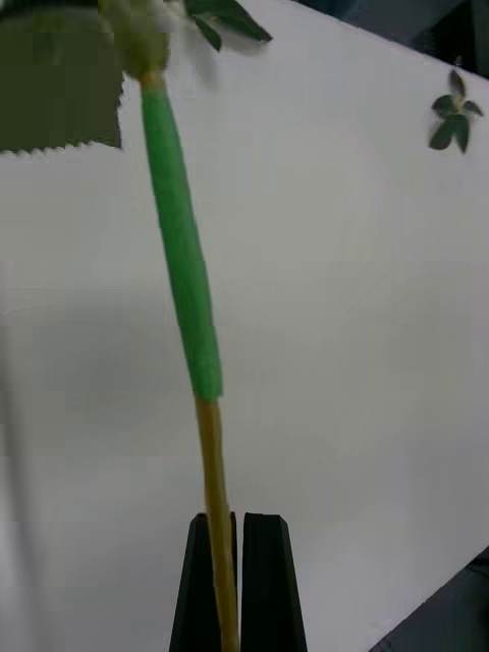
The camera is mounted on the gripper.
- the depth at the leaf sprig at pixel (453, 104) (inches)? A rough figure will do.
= 24
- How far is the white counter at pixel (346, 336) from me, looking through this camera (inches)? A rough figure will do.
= 18
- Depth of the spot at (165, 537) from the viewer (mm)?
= 323
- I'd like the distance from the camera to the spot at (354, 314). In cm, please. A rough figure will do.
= 46
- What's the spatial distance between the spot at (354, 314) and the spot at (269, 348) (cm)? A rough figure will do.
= 13
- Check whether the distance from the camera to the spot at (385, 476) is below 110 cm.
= Yes
